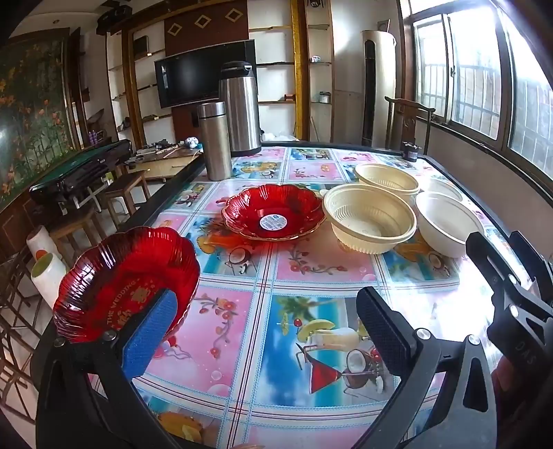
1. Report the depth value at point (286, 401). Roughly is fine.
approximately 5 in
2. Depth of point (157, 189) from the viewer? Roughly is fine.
approximately 89 in
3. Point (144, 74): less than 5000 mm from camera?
yes
